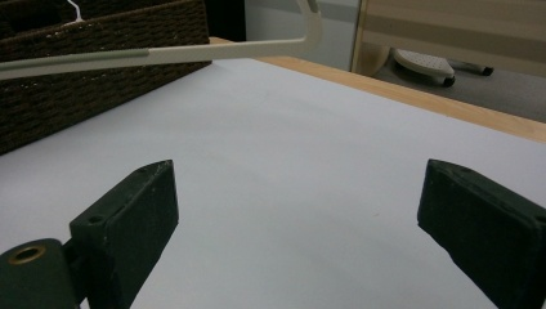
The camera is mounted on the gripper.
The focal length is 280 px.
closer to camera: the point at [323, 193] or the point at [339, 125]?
The point at [323, 193]
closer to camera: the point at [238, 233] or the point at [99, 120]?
The point at [238, 233]
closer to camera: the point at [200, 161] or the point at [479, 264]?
The point at [479, 264]
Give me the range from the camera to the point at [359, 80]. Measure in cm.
About 52.2 centimeters
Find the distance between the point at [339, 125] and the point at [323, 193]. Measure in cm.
About 12.8 centimeters
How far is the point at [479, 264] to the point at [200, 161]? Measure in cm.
About 29.6 centimeters
